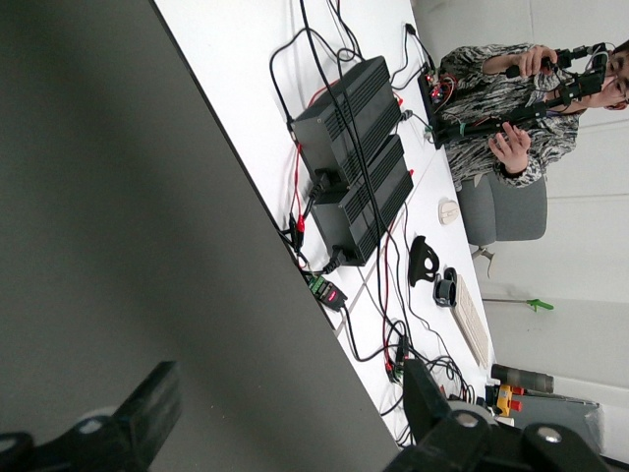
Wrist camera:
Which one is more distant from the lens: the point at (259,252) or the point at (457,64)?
point at (457,64)
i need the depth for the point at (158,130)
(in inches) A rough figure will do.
15
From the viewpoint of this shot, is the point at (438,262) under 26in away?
no
